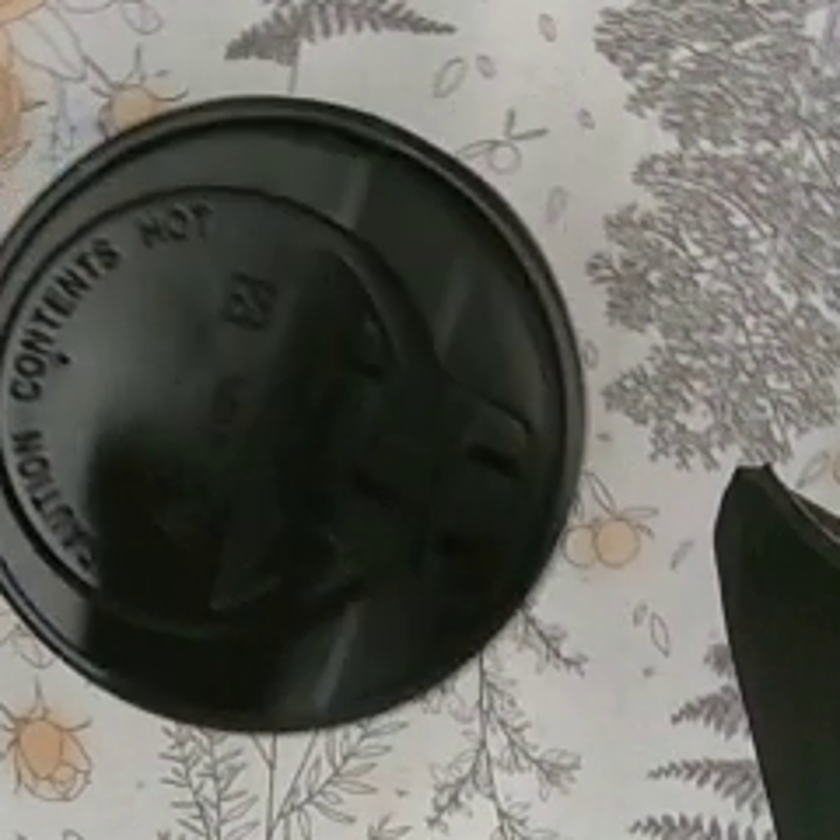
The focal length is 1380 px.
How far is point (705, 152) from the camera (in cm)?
29.5
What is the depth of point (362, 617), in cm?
17.9
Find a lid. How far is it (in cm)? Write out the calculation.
Position in the image: (267, 376)
Endpoints: (267, 99), (267, 729)
Size in pixels = 729 − 99 = 630 px
Physical size ≈ 8.4 cm
Depth = focal length × physical size ÷ size in pixels = 1380 × 8.4 ÷ 630 = 18.4 cm
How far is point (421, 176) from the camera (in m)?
0.18
